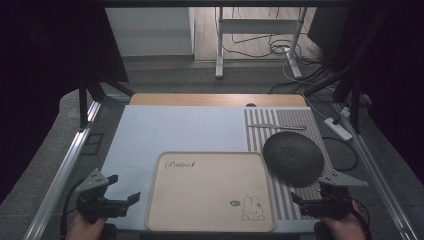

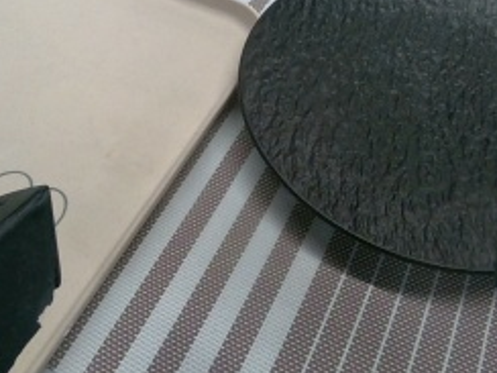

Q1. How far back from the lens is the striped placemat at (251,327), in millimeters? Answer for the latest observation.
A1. 197

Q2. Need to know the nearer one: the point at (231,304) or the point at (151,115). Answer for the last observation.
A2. point at (231,304)

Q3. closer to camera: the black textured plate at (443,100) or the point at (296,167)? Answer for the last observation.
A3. point at (296,167)

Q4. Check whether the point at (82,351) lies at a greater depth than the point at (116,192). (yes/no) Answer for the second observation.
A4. no

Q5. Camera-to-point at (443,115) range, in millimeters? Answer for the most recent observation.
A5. 243

